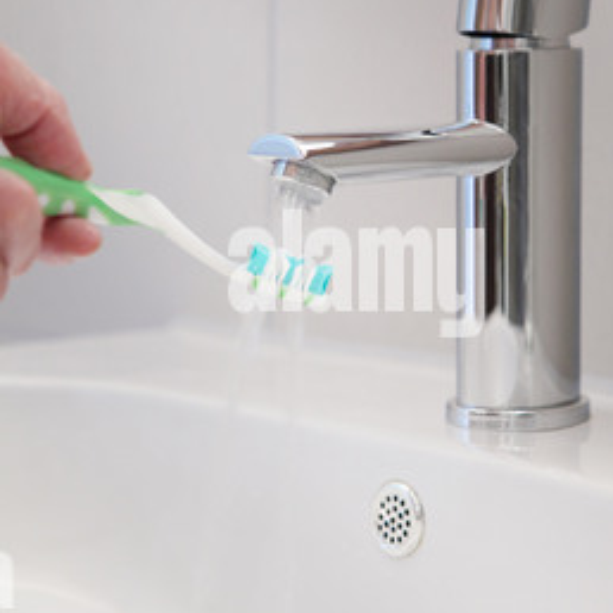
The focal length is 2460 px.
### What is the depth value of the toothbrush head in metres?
Maybe 0.779 m.

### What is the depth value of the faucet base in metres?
Maybe 0.860 m.

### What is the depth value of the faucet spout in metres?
Maybe 0.803 m.

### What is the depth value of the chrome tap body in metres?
Maybe 0.847 m.

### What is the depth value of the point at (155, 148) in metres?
Maybe 1.101 m.

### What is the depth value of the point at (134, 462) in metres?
Maybe 0.952 m.

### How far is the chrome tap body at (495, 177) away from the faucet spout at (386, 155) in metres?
It comes to 0.058 m.

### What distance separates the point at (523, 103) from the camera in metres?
Maybe 0.842 m.

